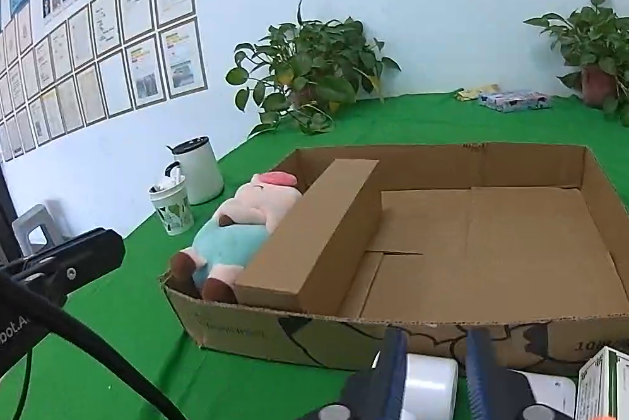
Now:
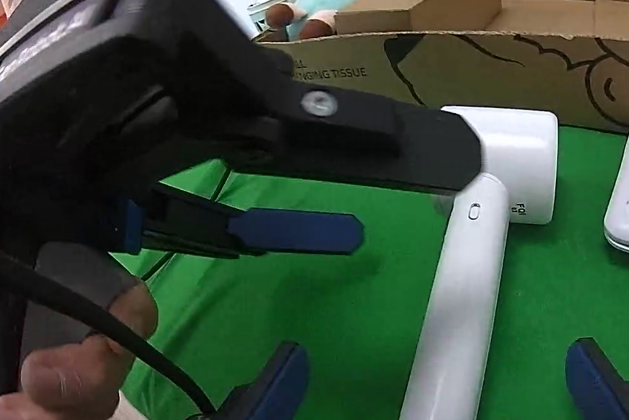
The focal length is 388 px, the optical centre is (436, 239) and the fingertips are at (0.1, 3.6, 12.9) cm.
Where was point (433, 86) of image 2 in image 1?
[323, 350]
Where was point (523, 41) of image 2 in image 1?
[395, 328]
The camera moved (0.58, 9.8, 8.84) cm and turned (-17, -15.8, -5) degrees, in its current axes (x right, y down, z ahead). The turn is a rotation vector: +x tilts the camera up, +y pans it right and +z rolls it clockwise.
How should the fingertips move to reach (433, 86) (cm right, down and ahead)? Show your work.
In image 1: (323, 350)
Lens distortion: too large to triangulate
Depth by eye ≈ 25.5 cm
Right of the camera ≈ -0.3 cm
Down from the camera ≈ -10.6 cm
Offset = (right, down, depth) − fingertips = (-0.3, -10.6, 25.5) − (0.1, 3.6, 12.9) = (-0.4, -14.2, 12.6) cm
Between the fingers? no
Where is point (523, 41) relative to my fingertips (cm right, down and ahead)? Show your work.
In image 1: (395, 328)
Lens distortion: too large to triangulate
Depth by eye ≈ 20.3 cm
Right of the camera ≈ 5.1 cm
Down from the camera ≈ -11.6 cm
Offset = (right, down, depth) − fingertips = (5.1, -11.6, 20.3) − (0.1, 3.6, 12.9) = (5.0, -15.2, 7.4) cm
Between the fingers? no
